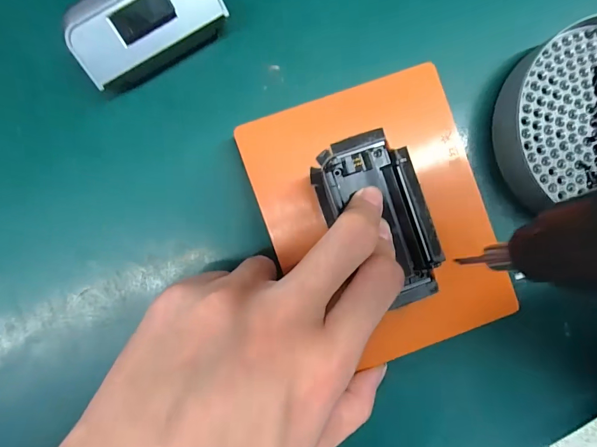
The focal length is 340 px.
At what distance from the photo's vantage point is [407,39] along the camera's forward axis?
0.672 ft

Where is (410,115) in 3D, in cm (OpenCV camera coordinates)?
(5.8, -5.6, 18.0)

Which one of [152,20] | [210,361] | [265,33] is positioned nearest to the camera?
[210,361]

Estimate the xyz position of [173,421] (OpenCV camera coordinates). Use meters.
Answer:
(-0.041, 0.065, 0.111)

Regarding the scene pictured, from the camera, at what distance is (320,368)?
0.125 metres

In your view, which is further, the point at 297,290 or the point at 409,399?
the point at 409,399

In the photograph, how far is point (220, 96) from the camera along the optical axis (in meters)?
0.196

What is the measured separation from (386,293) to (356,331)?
0.062 ft

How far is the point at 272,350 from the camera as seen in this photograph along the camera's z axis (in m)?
0.121

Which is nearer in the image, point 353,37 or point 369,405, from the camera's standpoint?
point 369,405

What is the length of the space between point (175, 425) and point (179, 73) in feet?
0.557

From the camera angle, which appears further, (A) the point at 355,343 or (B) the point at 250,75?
(B) the point at 250,75

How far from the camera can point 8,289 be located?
0.210 m

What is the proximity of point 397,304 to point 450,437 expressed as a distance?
9.0 centimetres

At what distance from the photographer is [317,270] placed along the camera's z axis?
129 mm

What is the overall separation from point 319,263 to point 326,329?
0.081 feet

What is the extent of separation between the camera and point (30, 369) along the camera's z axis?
0.727 ft

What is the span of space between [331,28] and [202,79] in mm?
80

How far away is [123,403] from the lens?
11.3 centimetres

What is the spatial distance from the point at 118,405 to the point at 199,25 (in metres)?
0.173

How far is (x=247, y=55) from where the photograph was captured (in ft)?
0.627

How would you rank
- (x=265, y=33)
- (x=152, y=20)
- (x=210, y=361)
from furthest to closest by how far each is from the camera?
(x=265, y=33)
(x=152, y=20)
(x=210, y=361)

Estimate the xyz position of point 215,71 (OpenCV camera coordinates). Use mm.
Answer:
(-47, -86, 192)
